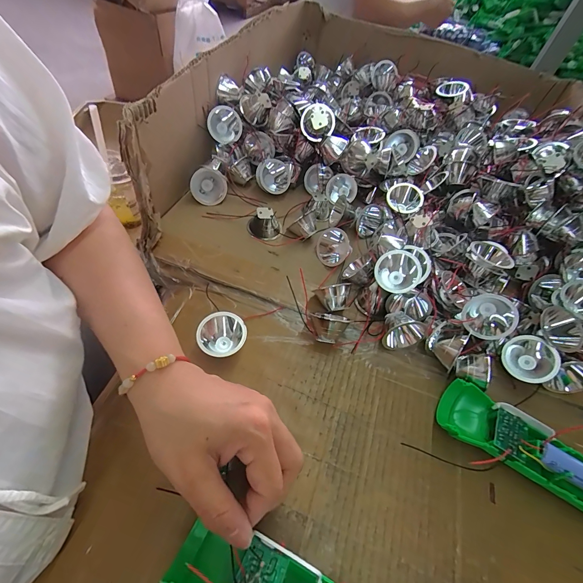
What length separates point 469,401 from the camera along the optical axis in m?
0.27

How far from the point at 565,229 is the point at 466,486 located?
266mm

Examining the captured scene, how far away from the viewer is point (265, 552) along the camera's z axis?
19.2 cm

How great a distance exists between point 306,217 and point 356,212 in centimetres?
7.5

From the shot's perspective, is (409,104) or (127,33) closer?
(409,104)

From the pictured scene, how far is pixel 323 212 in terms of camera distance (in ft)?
1.38

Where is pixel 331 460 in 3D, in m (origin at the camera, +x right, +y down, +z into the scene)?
(0.032, 0.136, 0.251)

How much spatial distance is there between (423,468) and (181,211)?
35.9 centimetres

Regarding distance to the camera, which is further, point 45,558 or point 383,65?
point 383,65

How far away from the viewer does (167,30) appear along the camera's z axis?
109.5 cm

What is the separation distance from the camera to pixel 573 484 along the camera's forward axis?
0.23 m

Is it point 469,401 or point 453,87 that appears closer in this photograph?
point 469,401

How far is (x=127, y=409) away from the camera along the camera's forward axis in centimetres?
25.4

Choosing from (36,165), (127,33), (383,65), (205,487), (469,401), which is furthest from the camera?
(127,33)

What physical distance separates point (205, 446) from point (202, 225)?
0.26m

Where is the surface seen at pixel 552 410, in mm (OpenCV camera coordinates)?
(241, 110, 286)

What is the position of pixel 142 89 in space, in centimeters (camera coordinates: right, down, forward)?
(-57.7, -78.5, 120.5)

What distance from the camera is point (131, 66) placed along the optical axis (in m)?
1.16

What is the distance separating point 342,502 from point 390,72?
54.5 cm

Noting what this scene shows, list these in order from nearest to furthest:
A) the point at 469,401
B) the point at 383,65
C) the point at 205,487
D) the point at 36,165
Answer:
the point at 205,487
the point at 36,165
the point at 469,401
the point at 383,65

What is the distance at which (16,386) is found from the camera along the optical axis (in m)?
0.16

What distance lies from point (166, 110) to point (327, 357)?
0.942ft

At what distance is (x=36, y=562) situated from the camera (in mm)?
177
